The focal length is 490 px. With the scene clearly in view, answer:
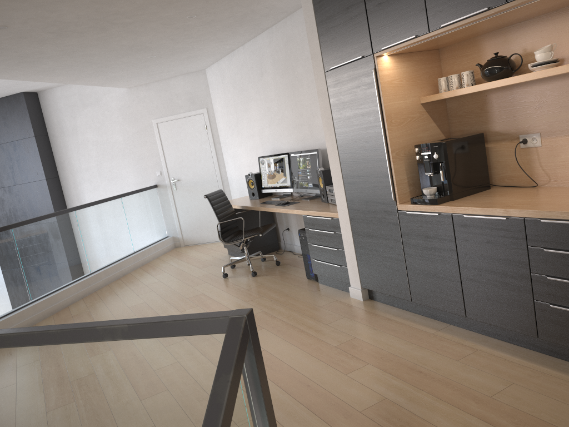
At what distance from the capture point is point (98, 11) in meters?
3.89

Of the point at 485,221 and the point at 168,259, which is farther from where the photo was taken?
the point at 168,259

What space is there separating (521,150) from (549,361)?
1323 mm

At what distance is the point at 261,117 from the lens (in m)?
6.30

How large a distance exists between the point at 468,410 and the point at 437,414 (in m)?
0.15

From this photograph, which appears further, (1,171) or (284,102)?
(1,171)

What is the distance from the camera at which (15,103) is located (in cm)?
823

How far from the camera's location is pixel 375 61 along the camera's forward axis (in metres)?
3.35

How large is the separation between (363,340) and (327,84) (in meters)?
1.96

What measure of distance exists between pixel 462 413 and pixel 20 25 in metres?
4.11

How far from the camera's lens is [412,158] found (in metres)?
3.52

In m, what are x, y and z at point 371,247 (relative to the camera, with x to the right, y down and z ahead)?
(0.69, 0.26, 3.88)

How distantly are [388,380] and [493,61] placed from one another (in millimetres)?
1998

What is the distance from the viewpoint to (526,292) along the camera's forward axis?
2.73 metres

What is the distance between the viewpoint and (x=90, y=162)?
332 inches

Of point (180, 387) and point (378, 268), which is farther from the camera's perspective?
point (378, 268)

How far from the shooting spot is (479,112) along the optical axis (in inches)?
135

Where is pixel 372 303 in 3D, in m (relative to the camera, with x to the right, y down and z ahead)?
(0.72, 0.74, 4.04)

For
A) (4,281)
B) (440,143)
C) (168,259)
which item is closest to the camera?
(440,143)

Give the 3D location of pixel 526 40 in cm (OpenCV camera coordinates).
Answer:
(148, -105, 301)

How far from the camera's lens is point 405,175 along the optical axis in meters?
3.50

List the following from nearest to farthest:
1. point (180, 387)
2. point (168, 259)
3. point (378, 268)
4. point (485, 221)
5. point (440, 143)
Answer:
point (180, 387) < point (485, 221) < point (440, 143) < point (378, 268) < point (168, 259)

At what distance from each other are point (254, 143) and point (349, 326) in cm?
360
